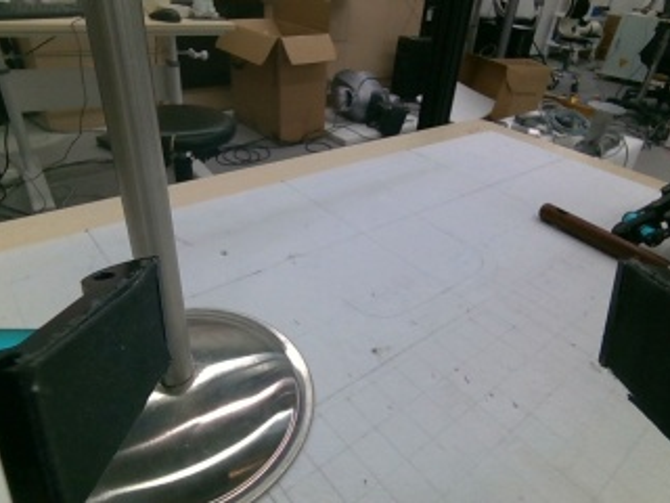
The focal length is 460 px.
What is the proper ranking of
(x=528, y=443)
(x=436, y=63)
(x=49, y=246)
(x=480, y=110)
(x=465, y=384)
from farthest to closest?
(x=480, y=110) > (x=436, y=63) > (x=49, y=246) > (x=465, y=384) > (x=528, y=443)

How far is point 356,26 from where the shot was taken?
289.7 cm

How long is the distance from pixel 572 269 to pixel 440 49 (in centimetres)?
130.3

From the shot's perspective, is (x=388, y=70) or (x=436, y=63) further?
(x=388, y=70)

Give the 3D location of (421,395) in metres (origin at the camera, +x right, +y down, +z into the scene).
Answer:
(0.051, 0.085, 0.268)

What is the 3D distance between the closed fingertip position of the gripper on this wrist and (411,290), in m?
0.25

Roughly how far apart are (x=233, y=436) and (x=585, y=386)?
0.22 m

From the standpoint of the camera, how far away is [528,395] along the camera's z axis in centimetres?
27.4

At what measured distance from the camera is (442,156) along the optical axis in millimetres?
613

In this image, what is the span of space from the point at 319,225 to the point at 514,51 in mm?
3525

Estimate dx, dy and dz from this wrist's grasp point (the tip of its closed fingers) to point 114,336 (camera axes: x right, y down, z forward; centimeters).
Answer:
(-4.7, 0.7, -3.9)

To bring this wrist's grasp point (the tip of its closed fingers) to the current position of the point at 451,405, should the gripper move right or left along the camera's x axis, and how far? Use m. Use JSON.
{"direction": "right", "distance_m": 0.057}

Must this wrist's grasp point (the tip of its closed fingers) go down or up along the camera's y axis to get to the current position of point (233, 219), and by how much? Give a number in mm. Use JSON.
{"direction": "up", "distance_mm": 38}

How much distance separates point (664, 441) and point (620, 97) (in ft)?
12.86

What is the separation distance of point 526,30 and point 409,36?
2.798 ft

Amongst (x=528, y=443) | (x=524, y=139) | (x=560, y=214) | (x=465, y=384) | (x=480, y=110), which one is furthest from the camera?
(x=480, y=110)

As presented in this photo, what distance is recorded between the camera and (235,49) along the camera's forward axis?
2.26 m

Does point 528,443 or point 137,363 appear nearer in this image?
point 137,363

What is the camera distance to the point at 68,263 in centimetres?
35.0

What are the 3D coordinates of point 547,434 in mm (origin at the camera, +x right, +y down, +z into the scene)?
(119, 102, 251)

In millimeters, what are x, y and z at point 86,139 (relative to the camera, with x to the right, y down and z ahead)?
(-1114, -504, 2043)

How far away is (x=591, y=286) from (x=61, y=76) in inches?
82.69

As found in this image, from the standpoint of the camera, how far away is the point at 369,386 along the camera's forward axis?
0.27 m

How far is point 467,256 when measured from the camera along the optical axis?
0.40 m

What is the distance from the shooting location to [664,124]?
3.20 meters

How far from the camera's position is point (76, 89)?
1897 mm
